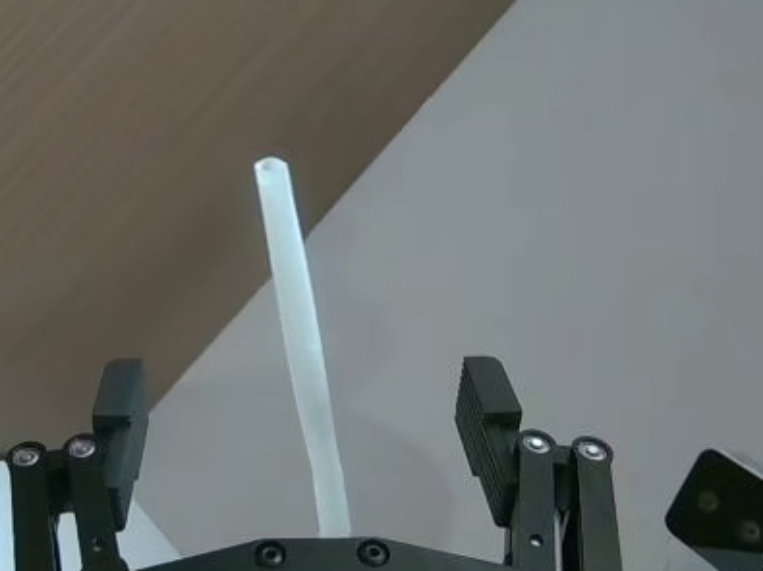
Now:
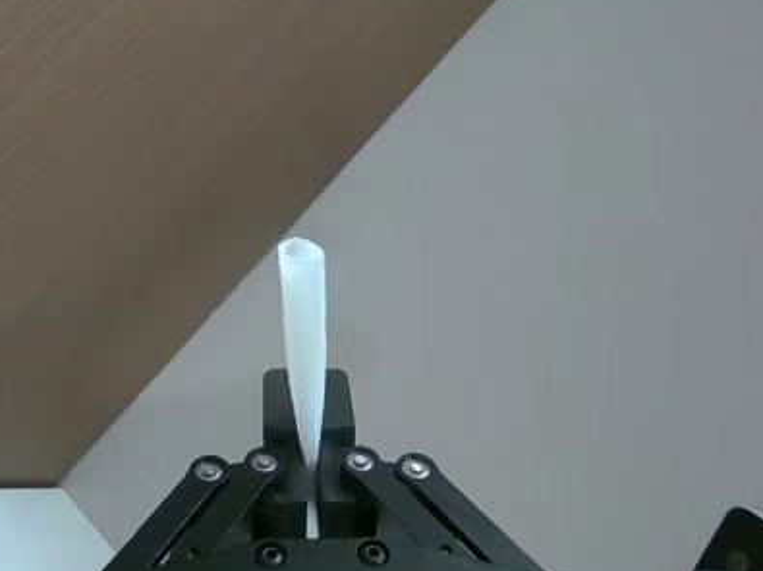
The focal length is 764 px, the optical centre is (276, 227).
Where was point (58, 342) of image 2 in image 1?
[100, 322]
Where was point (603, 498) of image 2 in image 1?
[629, 479]
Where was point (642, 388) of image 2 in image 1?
[668, 371]
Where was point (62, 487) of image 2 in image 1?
hidden
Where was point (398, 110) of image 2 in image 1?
[428, 104]
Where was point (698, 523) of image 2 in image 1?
hidden
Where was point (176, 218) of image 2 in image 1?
[210, 206]
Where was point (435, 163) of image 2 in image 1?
[463, 154]
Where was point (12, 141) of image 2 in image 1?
[53, 129]
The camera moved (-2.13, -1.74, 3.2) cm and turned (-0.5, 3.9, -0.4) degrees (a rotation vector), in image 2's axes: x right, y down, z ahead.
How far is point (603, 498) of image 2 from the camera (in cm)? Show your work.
Same point in image 1: (629, 479)
Lens distortion: small
With the camera's turn undone = (629, 479) rotated by (0.5, -3.9, 0.4) degrees = (565, 467)
Parallax in x = 565 − 603 = -38 px
Pixels from centre = 565 − 276 = 289 px
Depth = (focal length × move right − pixels from centre × move ahead) ÷ parallax = (764 × (-2.13) − 289 × 3.2) ÷ (-38) = (-1627.32 − 924.8) ÷ (-38) = -2552.12 ÷ (-38) = 67.2 cm
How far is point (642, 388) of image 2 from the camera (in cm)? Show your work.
Same point in image 1: (668, 371)
Lens distortion: small
With the camera's turn undone = (668, 371) rotated by (0.5, -3.9, 0.4) degrees = (603, 362)
Parallax in x = 603 − 642 = -39 px
Pixels from centre = 603 − 276 = 327 px
Depth = (focal length × move right − pixels from centre × move ahead) ÷ parallax = (764 × (-2.13) − 327 × 3.2) ÷ (-39) = (-1627.32 − 1046.4) ÷ (-39) = -2673.72 ÷ (-39) = 68.6 cm
